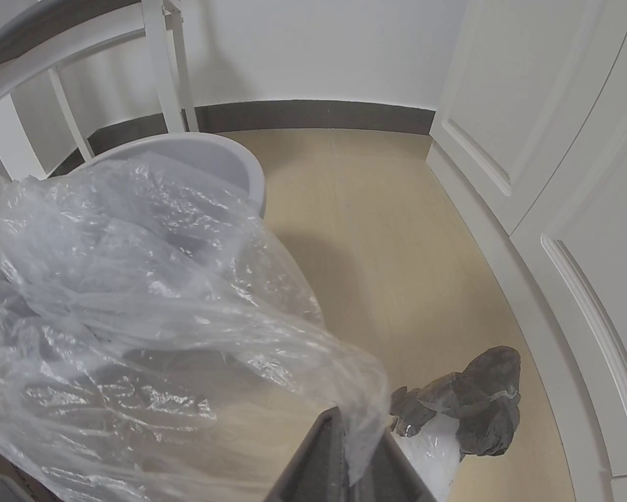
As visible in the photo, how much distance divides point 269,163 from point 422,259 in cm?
44.7

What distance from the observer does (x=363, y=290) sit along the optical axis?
0.390 metres

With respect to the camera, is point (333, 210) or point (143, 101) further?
point (143, 101)

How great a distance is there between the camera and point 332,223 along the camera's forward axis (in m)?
0.491

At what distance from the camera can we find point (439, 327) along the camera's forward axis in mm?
342

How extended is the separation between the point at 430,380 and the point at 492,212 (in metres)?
0.330

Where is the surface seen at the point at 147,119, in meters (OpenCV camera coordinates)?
(-0.549, -0.437, 0.715)

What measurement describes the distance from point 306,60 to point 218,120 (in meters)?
0.324

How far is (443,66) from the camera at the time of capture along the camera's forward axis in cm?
64.3

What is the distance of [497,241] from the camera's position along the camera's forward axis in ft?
1.298

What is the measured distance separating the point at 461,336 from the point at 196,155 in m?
0.416

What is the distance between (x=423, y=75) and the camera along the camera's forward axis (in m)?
0.673

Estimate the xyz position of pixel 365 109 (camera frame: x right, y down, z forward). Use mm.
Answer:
(159, -465, 764)

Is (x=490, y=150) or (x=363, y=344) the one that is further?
(x=490, y=150)

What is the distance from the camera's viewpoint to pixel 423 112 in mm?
761

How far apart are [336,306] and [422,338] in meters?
0.137

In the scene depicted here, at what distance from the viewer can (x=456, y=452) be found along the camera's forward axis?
0.560 ft

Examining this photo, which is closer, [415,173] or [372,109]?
[415,173]

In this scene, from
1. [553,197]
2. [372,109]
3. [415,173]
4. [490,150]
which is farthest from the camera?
[372,109]

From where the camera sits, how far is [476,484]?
7.47 inches

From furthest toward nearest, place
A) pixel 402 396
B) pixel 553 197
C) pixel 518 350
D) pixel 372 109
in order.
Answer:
pixel 372 109
pixel 518 350
pixel 553 197
pixel 402 396

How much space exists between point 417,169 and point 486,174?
0.864 ft

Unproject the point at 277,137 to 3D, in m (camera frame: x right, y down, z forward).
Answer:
(-0.114, -0.351, 0.758)
